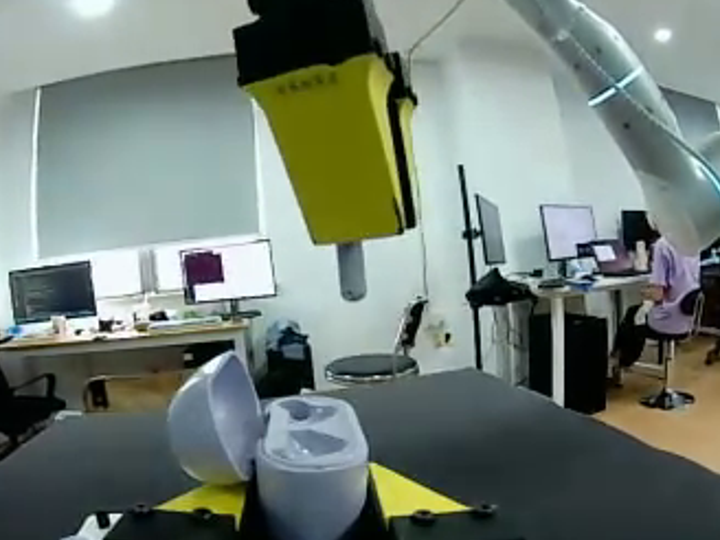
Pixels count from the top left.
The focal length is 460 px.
What's the depth to pixel (514, 271)? Give it in millimeters. Leave out the unit. 2941
The small stem seen at (352, 275) vs pixel (560, 277), which is nearer the lens? small stem seen at (352, 275)
From where the camera stands, is pixel (512, 501) or the case seen at (310, 484) closer? case seen at (310, 484)
Which is at less depth: pixel (560, 486) or pixel (615, 306)? pixel (560, 486)
Identify whichever of pixel (150, 47) and pixel (424, 400) lies farther from the camera. pixel (150, 47)
